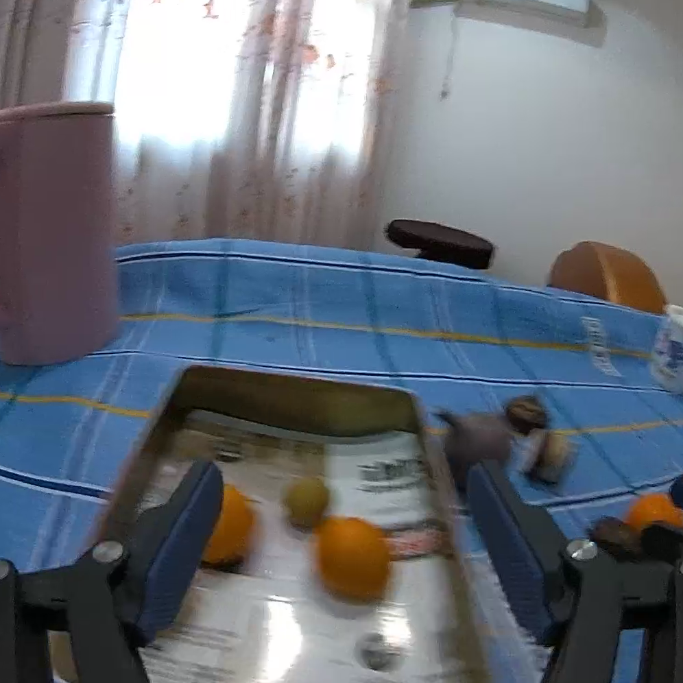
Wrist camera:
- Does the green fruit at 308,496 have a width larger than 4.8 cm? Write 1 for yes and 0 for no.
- 0
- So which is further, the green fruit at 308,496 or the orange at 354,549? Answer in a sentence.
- Of the green fruit at 308,496 and the orange at 354,549, the camera is farther from the green fruit.
